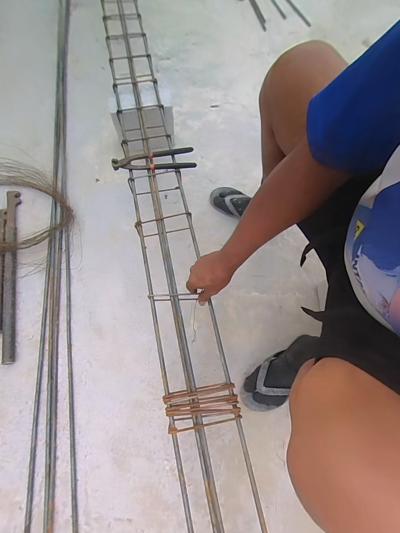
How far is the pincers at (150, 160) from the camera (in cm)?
65.0
